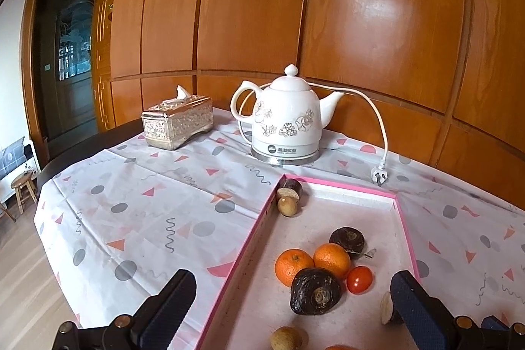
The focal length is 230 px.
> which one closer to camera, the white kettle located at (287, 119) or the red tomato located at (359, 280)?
The red tomato.
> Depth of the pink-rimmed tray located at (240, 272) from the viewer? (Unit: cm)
About 22.8 centimeters.
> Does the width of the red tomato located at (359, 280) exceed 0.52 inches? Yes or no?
Yes.
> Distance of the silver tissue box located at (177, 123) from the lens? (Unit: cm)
About 48.5 centimeters.
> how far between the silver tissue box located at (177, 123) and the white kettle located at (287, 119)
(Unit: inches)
About 10.8 inches.
